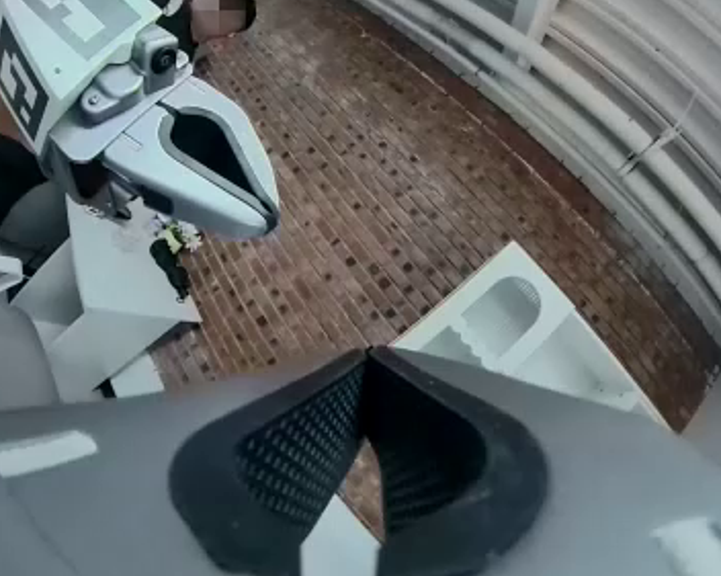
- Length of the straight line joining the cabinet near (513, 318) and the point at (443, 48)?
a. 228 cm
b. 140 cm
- b.
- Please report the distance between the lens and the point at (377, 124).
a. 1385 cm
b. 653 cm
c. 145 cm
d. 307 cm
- c.
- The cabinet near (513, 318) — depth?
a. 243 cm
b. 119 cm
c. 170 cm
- b.
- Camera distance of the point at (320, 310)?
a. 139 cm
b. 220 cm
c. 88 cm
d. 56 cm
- a.
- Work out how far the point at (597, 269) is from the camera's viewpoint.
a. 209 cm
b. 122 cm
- b.
